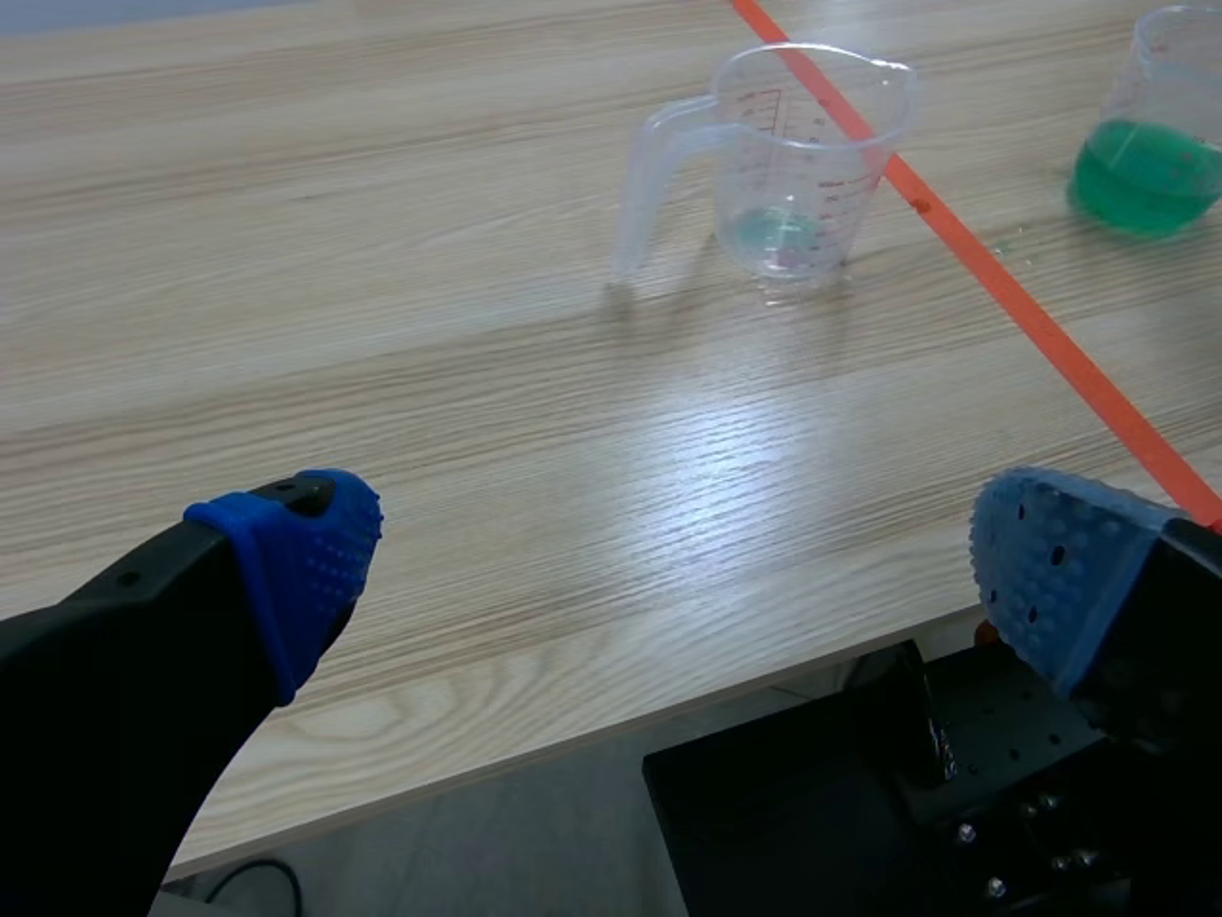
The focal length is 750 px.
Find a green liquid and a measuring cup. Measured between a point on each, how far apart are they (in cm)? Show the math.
Green liquid: at (1148, 180), depth ≈ 40.0 cm
Measuring cup: at (799, 170), depth ≈ 33.0 cm
Offset across the image ≈ 20.7 cm
Depth offset = 40.0 - 33.0 = 7.0 cm
Total distance = sqrt(offset across the image^2 + depth offset^2) = sqrt(20.7^2 + 7.0^2) = 21.9 cm
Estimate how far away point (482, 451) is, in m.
0.329
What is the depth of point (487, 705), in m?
0.266
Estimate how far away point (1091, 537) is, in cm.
9.0
